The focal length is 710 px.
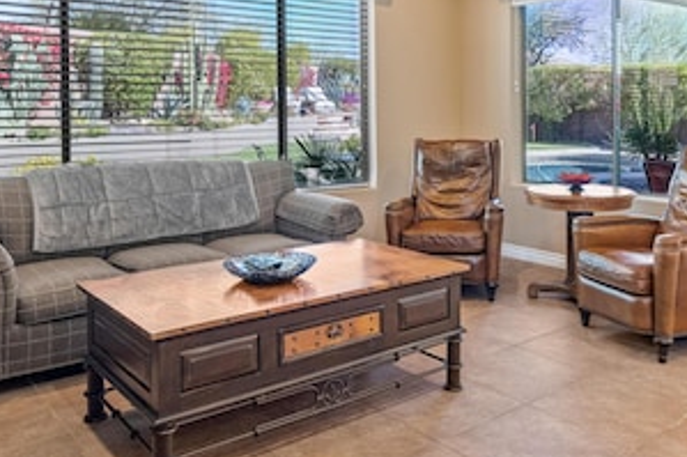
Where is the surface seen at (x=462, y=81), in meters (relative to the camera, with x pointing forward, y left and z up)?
(6.06, -1.06, 1.29)

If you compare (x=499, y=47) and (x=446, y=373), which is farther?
(x=499, y=47)

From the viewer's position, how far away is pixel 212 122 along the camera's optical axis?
15.8 ft

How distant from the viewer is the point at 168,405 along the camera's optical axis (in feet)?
7.99

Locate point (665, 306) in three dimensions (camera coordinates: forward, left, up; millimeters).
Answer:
(3448, -1607, -385)

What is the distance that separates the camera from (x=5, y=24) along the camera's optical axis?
4019 millimetres

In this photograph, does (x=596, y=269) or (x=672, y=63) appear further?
(x=672, y=63)

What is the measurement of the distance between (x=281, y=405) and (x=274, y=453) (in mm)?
381

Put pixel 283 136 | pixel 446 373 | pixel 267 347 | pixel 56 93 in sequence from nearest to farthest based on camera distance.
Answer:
pixel 267 347 → pixel 446 373 → pixel 56 93 → pixel 283 136

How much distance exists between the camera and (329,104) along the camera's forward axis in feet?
17.5

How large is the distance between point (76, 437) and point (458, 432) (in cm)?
146

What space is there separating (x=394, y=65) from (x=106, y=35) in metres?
2.22

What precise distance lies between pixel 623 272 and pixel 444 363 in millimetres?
1079

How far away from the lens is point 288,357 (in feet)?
8.80

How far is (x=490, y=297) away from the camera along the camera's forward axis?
466 centimetres

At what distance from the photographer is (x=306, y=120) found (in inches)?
206

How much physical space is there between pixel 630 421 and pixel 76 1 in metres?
3.70

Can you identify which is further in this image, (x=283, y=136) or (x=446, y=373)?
(x=283, y=136)

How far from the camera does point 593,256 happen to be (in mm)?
3900

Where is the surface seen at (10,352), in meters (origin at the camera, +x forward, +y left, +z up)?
(3.29, 1.44, -0.53)

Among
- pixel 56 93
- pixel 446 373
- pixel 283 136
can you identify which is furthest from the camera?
pixel 283 136

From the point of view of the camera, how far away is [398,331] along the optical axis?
118 inches

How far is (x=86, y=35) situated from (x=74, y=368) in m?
1.94
